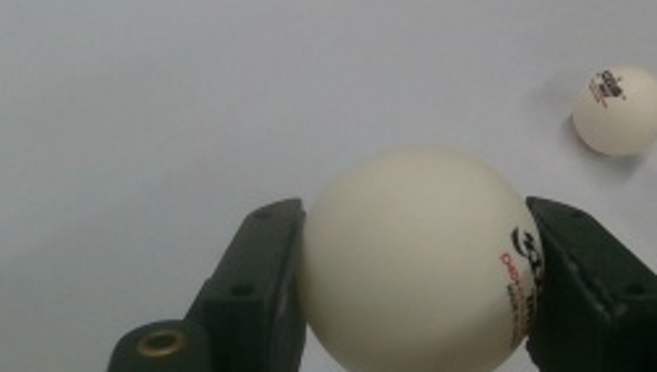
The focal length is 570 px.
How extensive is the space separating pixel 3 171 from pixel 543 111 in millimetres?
225

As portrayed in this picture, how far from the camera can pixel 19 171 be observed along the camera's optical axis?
0.194 metres

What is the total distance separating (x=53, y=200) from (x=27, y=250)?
0.019 metres

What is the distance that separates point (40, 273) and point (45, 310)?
1.2cm

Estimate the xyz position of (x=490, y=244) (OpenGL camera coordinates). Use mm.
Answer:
(20, -7, -69)

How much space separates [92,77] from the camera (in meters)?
0.221

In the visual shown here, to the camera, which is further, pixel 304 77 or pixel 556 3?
pixel 556 3

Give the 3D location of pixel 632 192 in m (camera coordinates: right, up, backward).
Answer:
(0.139, -0.003, -0.253)

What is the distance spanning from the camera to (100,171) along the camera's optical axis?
200 mm

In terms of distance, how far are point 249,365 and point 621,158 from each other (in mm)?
246

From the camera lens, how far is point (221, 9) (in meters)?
0.256

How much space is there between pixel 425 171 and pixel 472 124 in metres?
0.188

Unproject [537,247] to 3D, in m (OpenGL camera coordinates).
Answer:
(0.028, -0.008, -0.074)

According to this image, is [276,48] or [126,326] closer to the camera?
[126,326]

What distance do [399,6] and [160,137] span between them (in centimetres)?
14.1

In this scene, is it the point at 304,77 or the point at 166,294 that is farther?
the point at 304,77

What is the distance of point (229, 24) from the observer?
9.92 inches

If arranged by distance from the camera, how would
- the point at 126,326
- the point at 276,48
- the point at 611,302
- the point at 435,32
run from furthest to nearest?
the point at 435,32 > the point at 276,48 > the point at 126,326 > the point at 611,302

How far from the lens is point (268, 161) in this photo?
21.8 cm

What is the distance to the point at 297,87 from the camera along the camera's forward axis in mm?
241

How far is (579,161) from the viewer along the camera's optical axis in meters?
0.256

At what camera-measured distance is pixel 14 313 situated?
0.169 m

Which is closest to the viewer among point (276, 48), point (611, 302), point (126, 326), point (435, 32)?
point (611, 302)
